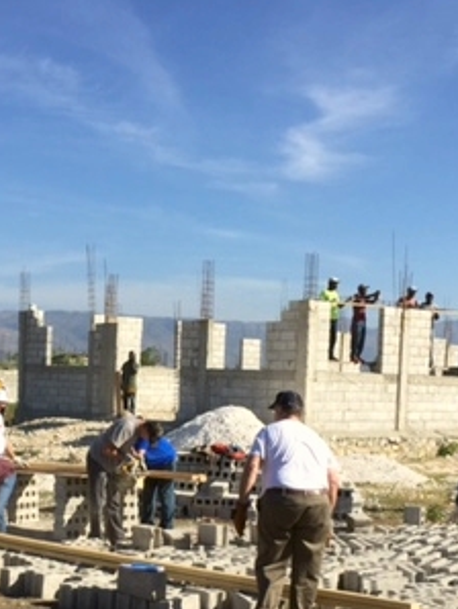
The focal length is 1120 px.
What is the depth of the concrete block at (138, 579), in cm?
818.0
